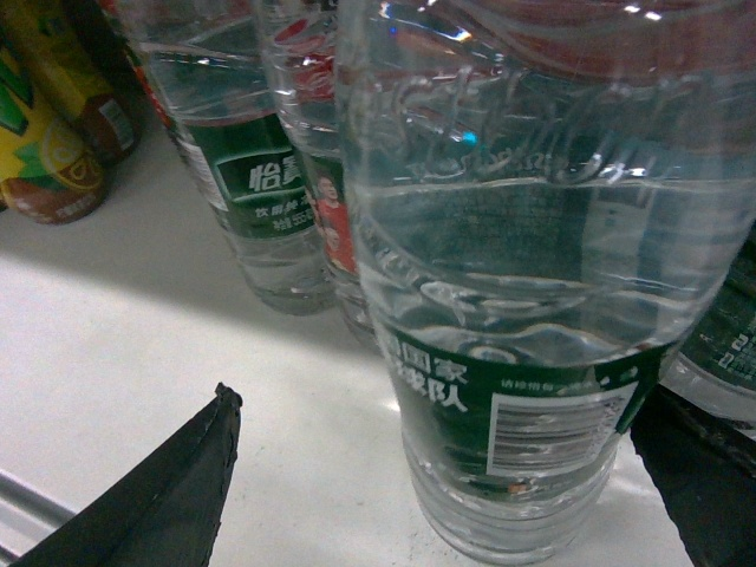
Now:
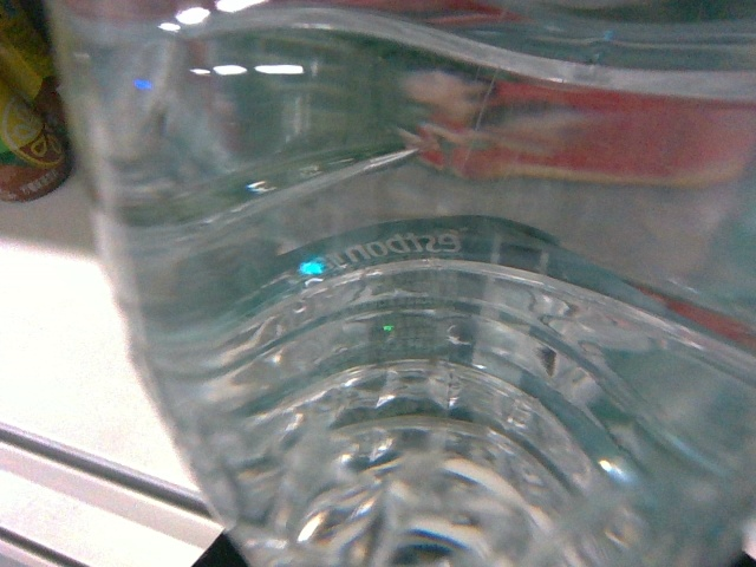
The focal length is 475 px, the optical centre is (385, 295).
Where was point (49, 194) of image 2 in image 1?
[84, 218]
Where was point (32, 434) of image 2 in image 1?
[49, 503]
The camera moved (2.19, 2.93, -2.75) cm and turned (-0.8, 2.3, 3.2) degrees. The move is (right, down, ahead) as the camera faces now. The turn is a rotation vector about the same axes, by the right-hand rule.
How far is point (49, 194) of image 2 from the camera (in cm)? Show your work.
In image 1: (84, 218)
Lens distortion: small
Without the rotation = (84, 218) rotated by (0.8, -2.3, -3.2) degrees = (52, 227)
Shift in y = 227 − 194 = 33 px
Pixels from centre = 227 − 295 = -68 px
Depth = (focal length × move down − pixels from centre × move ahead) / shift = (475 × 2.93 − (-68) × (-2.75)) / 33 = (1391.75 − 187) / 33 = 1204.75 / 33 = 36.5 cm
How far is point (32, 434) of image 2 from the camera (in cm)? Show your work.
In image 1: (49, 503)
Lens distortion: small
Without the rotation = (49, 503) rotated by (0.8, -2.3, -3.2) degrees = (34, 520)
Shift in y = 520 − 434 = 86 px
Pixels from centre = 520 − 295 = 225 px
Depth = (focal length × move down − pixels from centre × move ahead) / shift = (475 × 2.93 − 225 × (-2.75)) / 86 = (1391.75 − (-618.75)) / 86 = 2010.5 / 86 = 23.4 cm
